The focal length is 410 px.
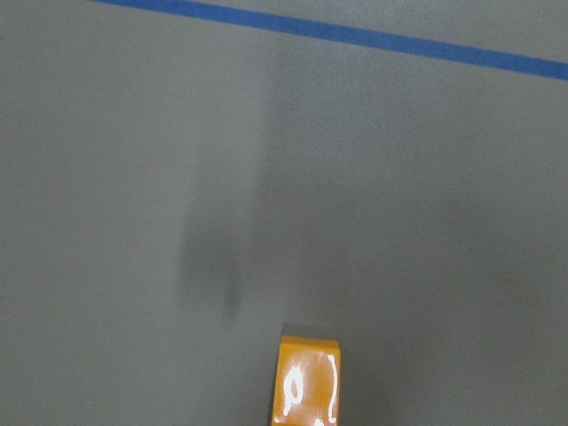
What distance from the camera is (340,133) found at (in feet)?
0.771

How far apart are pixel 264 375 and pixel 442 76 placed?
0.196m

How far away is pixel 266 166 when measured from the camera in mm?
236

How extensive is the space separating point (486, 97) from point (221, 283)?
0.183 m

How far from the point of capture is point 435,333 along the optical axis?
22.4 cm

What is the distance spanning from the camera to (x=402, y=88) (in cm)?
23.5

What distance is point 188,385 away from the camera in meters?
0.228

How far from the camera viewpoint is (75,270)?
0.777 feet

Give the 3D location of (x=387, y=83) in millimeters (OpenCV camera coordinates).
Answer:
(59, -73, 236)

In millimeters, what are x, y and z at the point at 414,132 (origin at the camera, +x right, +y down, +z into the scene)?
(73, -45, 233)

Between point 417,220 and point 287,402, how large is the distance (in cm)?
11.7

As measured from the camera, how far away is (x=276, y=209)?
0.766ft

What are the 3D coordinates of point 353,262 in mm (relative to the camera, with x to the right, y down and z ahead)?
(38, 28, 229)

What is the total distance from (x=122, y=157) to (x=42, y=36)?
0.302ft

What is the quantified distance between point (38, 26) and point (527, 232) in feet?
1.022

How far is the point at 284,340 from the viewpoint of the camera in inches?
8.40

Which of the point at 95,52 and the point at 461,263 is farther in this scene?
the point at 95,52

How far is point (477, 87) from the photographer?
0.764 feet

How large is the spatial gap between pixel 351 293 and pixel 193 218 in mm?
99
